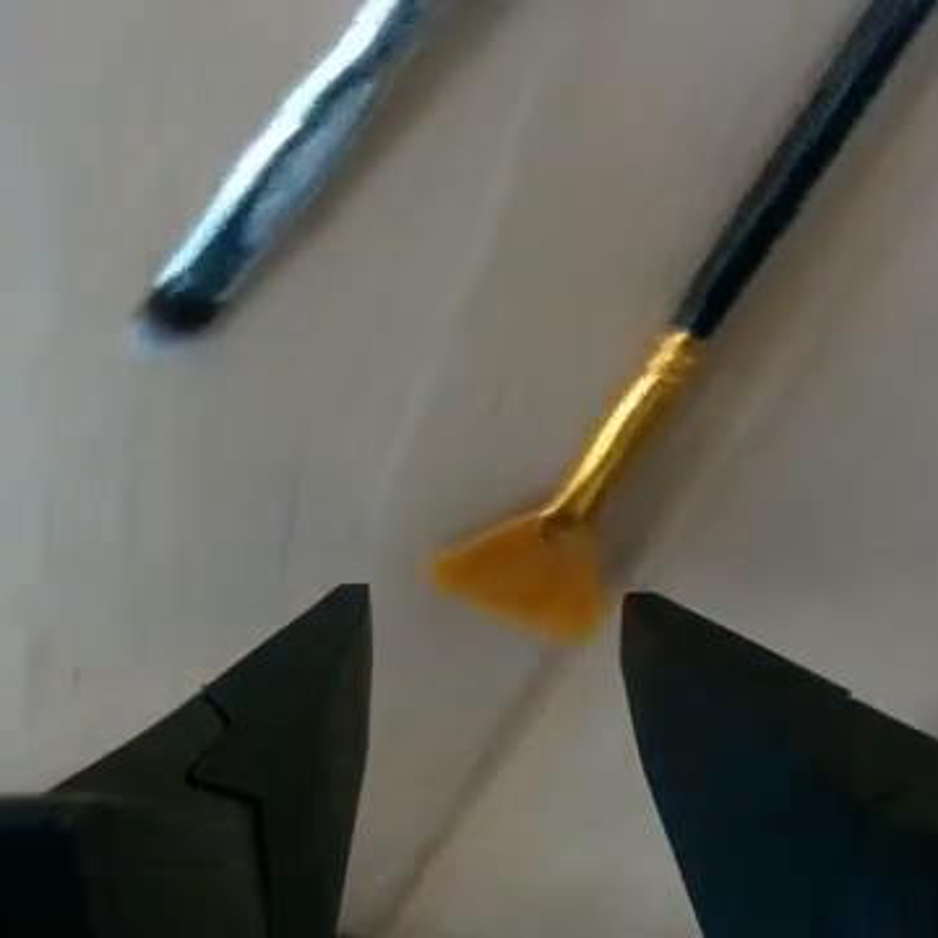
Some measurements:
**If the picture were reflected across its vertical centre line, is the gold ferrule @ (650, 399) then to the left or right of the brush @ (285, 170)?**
Left.

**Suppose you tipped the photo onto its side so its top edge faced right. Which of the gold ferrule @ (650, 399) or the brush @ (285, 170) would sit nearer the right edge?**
The brush.

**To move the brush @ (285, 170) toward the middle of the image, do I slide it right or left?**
Right.

